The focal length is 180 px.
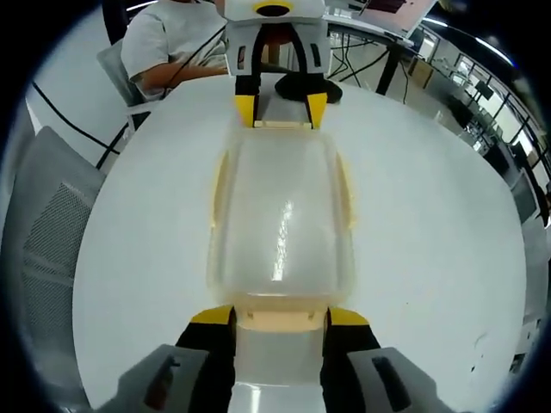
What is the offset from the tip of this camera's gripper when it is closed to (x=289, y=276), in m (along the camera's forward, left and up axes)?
(0.006, 0.001, 0.012)

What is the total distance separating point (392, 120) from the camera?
0.223 m

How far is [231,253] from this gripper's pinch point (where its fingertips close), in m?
0.056

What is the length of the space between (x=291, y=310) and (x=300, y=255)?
45 mm

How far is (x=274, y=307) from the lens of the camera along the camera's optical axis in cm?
11.7

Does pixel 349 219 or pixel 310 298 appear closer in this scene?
pixel 310 298

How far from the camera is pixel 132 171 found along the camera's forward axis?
0.573ft

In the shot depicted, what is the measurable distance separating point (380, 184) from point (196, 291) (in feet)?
0.668

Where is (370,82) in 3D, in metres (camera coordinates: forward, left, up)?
(1.404, -1.067, 1.559)

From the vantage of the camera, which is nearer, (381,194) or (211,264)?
(211,264)

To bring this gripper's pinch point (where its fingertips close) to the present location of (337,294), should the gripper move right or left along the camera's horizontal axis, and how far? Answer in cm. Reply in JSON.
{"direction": "right", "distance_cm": 3.6}

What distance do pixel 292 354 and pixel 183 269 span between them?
0.110m

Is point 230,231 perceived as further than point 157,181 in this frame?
No

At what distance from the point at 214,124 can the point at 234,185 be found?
107mm

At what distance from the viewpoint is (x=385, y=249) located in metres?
0.142

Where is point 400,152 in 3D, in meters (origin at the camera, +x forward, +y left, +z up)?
(0.192, -0.169, 0.091)

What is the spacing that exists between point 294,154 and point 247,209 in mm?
78

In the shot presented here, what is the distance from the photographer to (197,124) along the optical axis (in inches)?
8.01

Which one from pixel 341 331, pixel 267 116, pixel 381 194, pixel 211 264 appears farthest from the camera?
pixel 267 116

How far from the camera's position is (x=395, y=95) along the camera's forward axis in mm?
1502

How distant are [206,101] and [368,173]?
10.17 inches

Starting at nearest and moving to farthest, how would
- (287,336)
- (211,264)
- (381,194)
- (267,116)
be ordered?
1. (287,336)
2. (211,264)
3. (381,194)
4. (267,116)

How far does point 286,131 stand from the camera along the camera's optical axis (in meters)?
0.193

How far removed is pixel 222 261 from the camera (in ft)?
0.449

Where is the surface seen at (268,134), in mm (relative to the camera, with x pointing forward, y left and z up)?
(192, 9, 98)

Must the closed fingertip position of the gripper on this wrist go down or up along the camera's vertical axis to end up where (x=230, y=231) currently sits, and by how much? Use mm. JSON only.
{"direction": "up", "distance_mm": 45}

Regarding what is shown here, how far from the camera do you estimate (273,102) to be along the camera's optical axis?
0.221m
